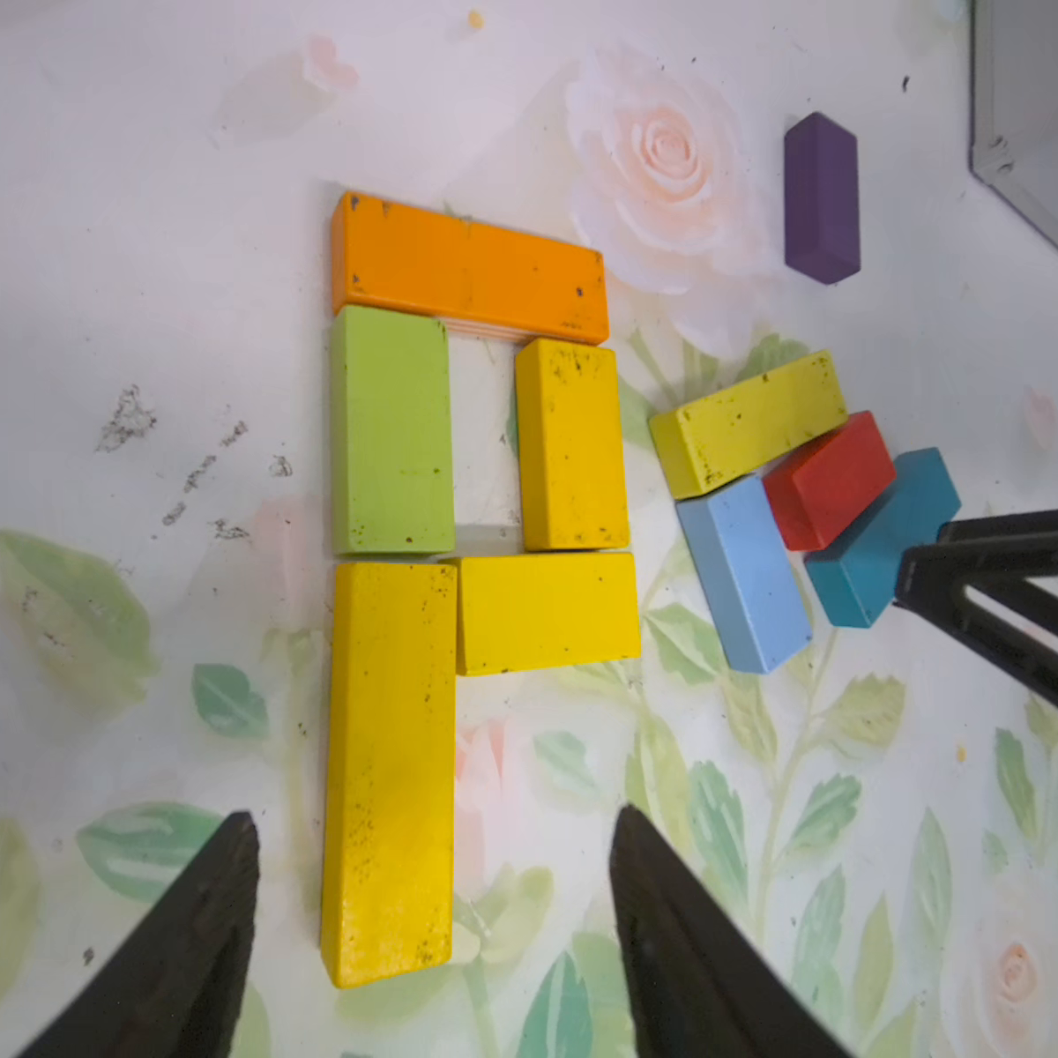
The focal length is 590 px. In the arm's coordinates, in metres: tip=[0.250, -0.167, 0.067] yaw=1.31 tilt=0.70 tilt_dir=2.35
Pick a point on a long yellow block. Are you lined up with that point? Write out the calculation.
Long yellow block: at (388, 733)
Spot straight below the gripper: (359, 764)
Gap right in the picture ≈ 0.007 m
Gap up in the picture ≈ 0.006 m
Picture right, in the arm's axes = (cos(yaw), sin(yaw)) = (cos(1.31), sin(1.31)) = (0.258, 0.966)
Picture up, in the arm's axes = (-sin(yaw), cos(yaw)) = (-0.966, 0.258)
Move = gap right × picture right + gap up × picture up = 0.007 × (0.258, 0.966) + 0.006 × (-0.966, 0.258) = (-0.004, 0.008) m
Goal = tip + move = (0.250, -0.167) + (-0.004, 0.008) = (0.246, -0.159) m
Distance to move = √((-0.004)² + 0.008²) = 0.009 m
Lined up (within 0.02 m)? 0.009 < 0.02, so yes
